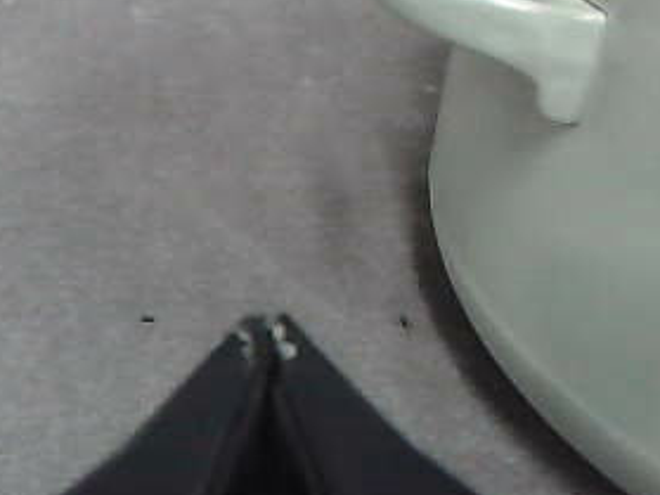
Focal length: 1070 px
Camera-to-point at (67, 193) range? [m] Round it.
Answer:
0.35 m
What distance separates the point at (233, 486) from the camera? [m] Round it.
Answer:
0.10 m
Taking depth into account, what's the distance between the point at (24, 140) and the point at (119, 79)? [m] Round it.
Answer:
0.05 m
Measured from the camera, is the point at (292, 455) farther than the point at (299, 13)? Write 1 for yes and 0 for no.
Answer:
0
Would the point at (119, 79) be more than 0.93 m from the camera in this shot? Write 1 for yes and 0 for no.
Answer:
0
